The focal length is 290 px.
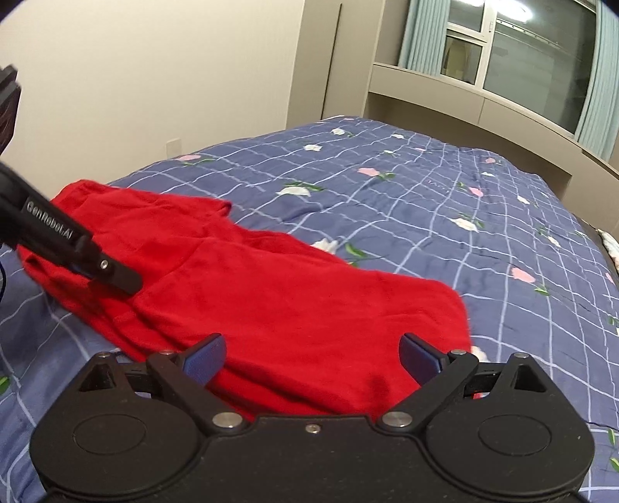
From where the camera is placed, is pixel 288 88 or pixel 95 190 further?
pixel 288 88

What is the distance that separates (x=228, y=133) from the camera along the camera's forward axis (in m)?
1.47

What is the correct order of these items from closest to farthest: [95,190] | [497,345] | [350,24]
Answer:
[497,345] → [95,190] → [350,24]

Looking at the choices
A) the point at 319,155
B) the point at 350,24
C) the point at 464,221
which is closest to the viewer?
the point at 464,221

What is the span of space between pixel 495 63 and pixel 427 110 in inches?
35.38

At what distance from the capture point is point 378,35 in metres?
1.29

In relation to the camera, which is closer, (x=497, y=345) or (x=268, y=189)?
(x=497, y=345)

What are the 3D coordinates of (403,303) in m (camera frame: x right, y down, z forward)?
(0.071, 0.029, 0.219)

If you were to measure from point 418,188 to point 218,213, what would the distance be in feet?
1.32

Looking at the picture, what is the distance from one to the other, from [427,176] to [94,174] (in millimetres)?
1205

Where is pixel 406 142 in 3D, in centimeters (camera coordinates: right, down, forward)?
(32.4, -43.2, 90.3)

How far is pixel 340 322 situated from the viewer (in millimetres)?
203

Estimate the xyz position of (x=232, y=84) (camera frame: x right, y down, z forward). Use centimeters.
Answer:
(-43.8, -98.2, 129.7)

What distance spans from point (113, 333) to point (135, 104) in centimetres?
119.7

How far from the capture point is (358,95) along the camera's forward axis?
1555mm

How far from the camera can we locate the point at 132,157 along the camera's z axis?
101.9 cm

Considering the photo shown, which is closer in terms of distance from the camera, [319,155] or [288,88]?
[319,155]

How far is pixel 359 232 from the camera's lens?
1.146ft

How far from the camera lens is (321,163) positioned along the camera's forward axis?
0.55m

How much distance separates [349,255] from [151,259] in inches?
7.81

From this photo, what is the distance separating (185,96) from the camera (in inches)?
43.33

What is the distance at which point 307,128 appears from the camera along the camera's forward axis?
2.646 ft

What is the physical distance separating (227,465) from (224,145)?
62.7 centimetres
